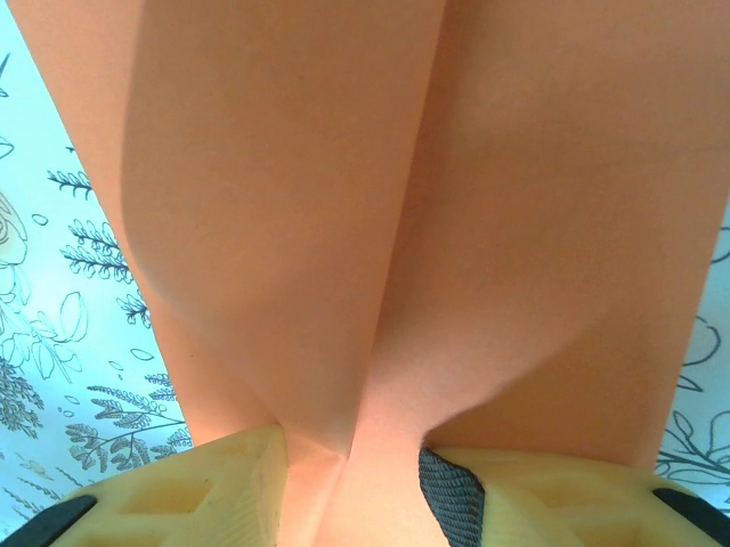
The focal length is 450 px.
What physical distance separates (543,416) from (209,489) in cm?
5.4

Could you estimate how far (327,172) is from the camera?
6.3 centimetres

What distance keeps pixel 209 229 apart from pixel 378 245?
1.20 inches

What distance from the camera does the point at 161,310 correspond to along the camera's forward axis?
0.09m

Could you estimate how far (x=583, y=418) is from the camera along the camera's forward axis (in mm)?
69

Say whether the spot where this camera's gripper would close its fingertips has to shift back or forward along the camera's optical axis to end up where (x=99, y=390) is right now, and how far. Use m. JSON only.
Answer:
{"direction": "forward", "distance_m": 0.031}

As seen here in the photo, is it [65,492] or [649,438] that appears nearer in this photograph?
[649,438]

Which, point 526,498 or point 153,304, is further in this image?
point 153,304

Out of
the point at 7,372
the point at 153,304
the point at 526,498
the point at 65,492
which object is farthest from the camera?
the point at 65,492

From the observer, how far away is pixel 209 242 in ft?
0.26

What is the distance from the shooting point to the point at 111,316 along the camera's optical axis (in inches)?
4.05

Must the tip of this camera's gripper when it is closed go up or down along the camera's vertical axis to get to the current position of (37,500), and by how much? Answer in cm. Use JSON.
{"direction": "down", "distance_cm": 6.7}

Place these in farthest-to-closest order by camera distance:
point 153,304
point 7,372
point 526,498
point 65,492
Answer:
point 65,492 → point 7,372 → point 153,304 → point 526,498

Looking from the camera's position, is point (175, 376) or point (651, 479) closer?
point (651, 479)

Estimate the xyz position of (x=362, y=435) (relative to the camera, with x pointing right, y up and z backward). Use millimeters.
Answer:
(-1, -33, -90)

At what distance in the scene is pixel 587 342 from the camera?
2.48 inches

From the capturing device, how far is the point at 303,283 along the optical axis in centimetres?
7.5

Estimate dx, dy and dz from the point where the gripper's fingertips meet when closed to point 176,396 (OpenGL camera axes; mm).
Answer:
(-49, 5, -17)

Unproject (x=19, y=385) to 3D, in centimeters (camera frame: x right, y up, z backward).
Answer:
(-11.2, -3.6, -14.2)

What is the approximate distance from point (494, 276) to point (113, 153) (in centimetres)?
6.7

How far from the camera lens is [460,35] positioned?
0.05 meters

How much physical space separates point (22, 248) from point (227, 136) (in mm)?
71

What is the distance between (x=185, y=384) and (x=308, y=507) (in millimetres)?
42

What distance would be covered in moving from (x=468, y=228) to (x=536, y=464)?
0.132 ft

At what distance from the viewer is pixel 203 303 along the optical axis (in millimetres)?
86

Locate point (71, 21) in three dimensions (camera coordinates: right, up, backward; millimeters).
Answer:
(-44, 38, -66)

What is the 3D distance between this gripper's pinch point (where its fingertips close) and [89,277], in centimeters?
7.2
